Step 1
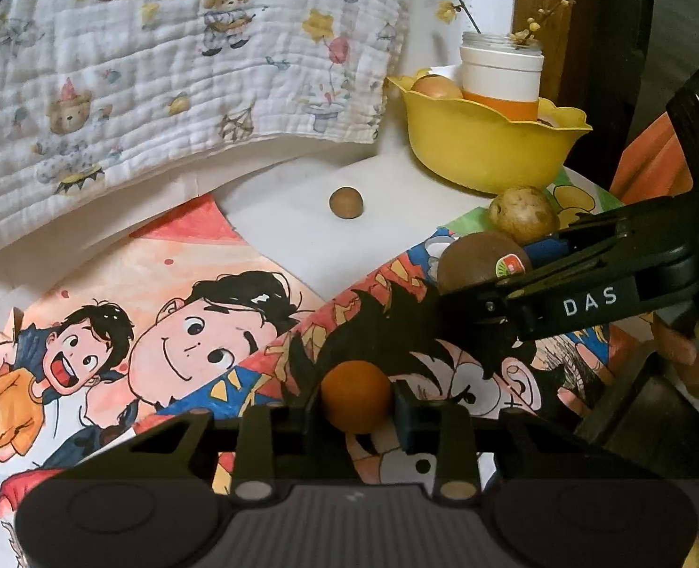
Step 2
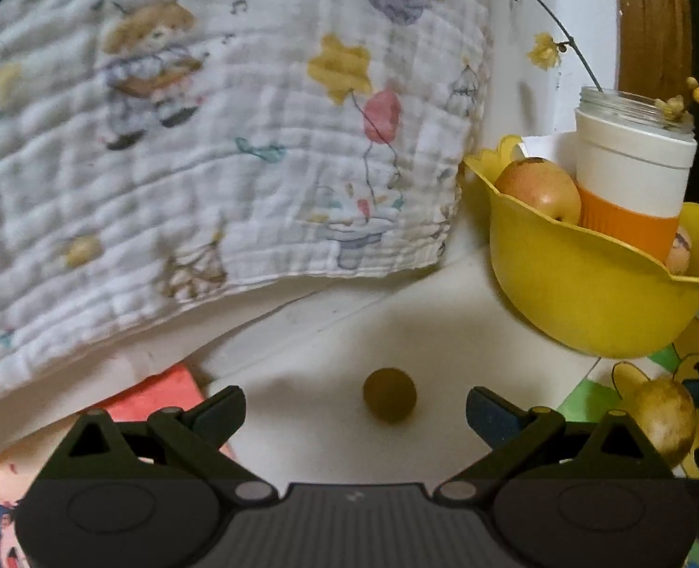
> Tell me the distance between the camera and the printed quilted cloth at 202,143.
116 millimetres
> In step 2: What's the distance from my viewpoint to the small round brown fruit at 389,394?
172 millimetres
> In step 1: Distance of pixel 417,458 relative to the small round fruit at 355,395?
46 millimetres
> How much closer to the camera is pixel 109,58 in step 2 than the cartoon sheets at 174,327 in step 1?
125 millimetres
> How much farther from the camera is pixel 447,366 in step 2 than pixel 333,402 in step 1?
59 millimetres
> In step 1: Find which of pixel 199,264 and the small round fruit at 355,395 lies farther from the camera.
pixel 199,264
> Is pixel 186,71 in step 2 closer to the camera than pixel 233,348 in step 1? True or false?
true
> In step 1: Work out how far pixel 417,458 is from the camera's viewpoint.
146 millimetres
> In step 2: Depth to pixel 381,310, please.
242 millimetres
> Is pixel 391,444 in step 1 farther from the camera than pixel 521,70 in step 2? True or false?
false
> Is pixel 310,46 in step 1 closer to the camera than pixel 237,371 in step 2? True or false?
false
